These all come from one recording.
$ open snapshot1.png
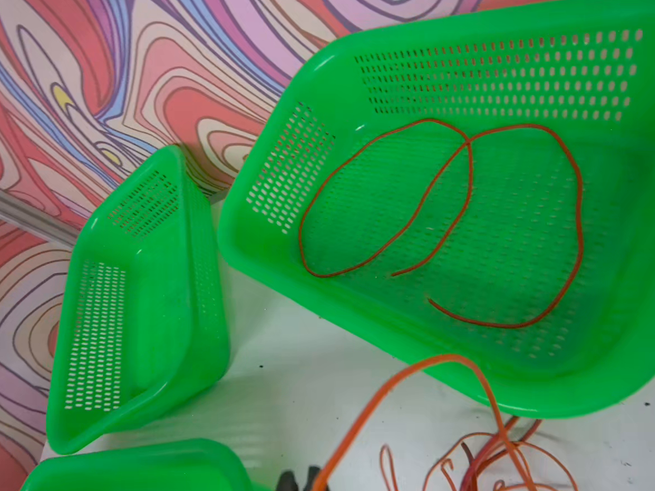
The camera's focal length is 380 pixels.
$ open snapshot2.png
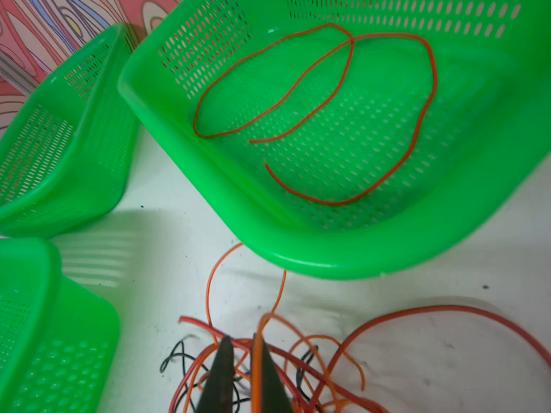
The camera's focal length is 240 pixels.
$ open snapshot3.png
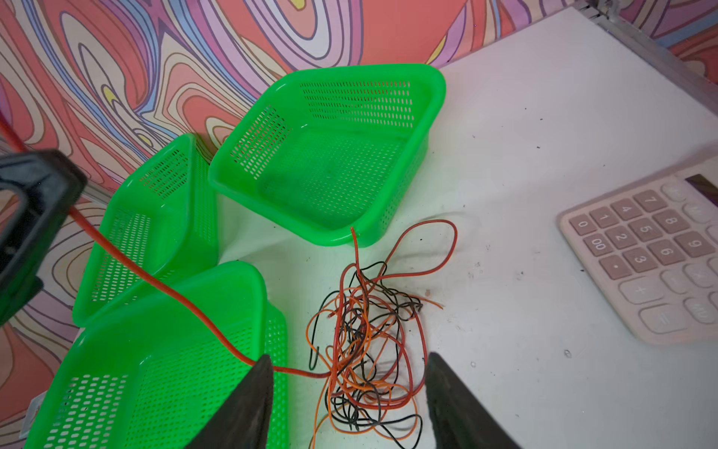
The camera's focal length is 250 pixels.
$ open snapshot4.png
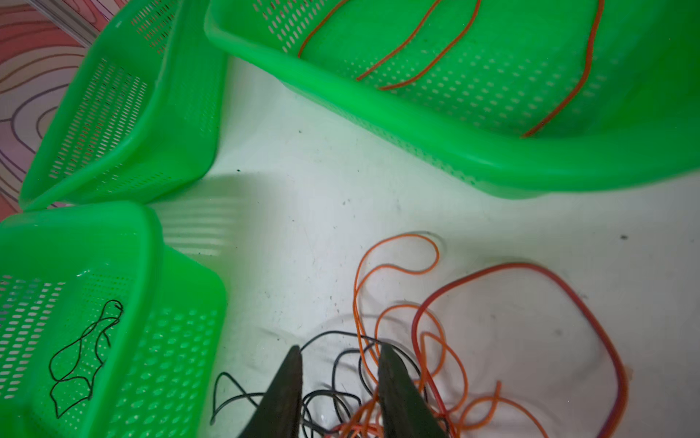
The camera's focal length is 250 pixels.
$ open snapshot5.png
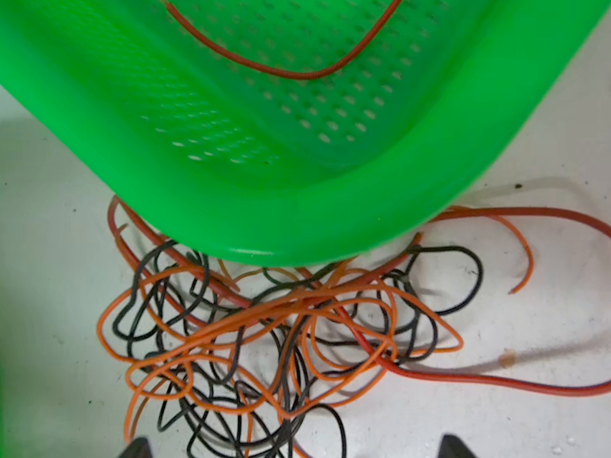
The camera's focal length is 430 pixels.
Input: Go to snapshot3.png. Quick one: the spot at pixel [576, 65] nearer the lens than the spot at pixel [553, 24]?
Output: Yes
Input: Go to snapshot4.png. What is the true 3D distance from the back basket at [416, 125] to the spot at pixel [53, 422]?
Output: 18.3 inches
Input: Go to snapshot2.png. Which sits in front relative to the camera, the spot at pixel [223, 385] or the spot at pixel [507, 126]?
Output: The spot at pixel [223, 385]
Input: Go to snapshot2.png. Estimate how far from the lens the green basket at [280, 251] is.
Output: 4.1 inches
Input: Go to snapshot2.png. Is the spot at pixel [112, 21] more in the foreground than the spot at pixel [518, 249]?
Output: No
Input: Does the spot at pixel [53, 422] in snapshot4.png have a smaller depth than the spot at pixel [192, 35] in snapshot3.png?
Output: Yes
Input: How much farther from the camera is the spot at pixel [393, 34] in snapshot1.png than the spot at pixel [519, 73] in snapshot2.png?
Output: 7.0 inches
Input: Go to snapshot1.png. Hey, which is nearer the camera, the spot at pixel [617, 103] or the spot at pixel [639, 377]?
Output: The spot at pixel [639, 377]
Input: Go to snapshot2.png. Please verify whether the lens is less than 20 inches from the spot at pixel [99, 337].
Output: Yes
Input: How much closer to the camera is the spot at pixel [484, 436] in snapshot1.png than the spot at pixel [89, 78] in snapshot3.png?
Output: 8.7 inches
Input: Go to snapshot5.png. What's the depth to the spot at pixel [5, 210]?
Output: 9.7 inches
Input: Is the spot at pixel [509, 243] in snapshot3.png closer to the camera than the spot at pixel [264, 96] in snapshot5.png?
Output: No
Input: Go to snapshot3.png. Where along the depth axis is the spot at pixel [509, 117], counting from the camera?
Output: 13.9 inches
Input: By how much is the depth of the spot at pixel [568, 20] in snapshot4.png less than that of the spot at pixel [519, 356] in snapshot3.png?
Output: 2.0 inches
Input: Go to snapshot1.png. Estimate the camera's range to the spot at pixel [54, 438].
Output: 15.9 inches
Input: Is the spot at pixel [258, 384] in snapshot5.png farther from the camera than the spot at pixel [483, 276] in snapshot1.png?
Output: No
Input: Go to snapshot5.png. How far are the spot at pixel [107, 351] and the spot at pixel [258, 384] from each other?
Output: 3.5 inches
